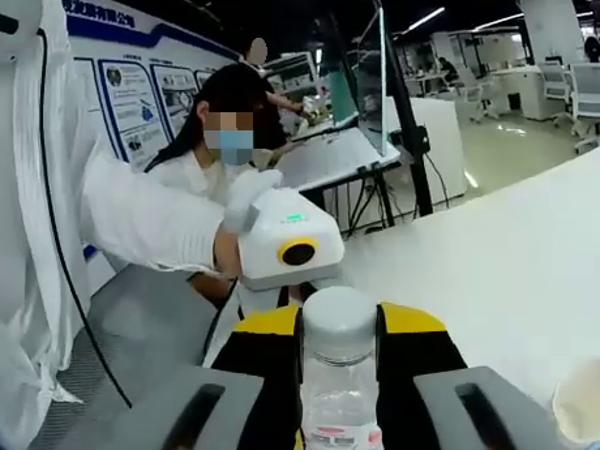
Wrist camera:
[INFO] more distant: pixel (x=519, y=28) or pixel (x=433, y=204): Pixel (x=519, y=28)
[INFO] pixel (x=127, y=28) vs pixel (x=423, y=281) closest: Pixel (x=423, y=281)
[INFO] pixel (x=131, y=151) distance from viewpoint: 1.84 m
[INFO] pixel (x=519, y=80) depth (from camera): 2.63 m
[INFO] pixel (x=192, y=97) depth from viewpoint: 2.99 m
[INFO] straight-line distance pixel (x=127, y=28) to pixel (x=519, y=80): 5.02 m
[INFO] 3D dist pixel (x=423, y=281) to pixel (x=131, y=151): 2.21 m
